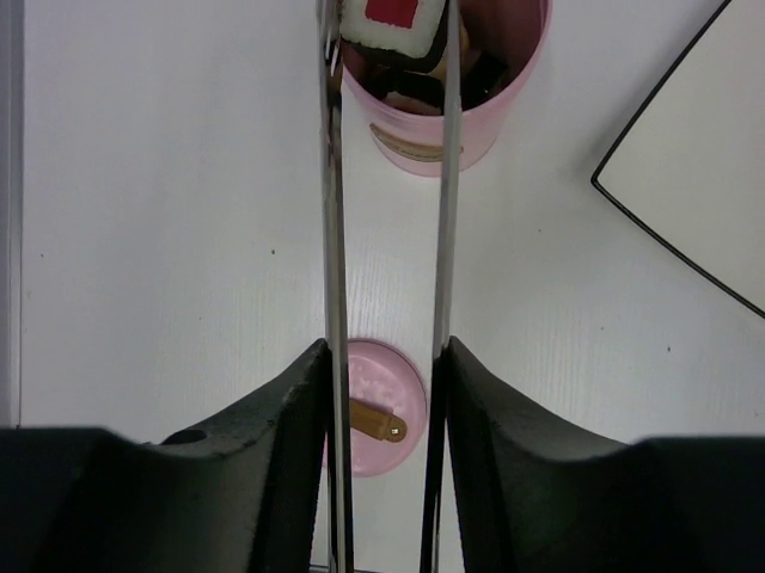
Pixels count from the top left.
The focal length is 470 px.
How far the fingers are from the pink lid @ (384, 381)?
22.3 centimetres.
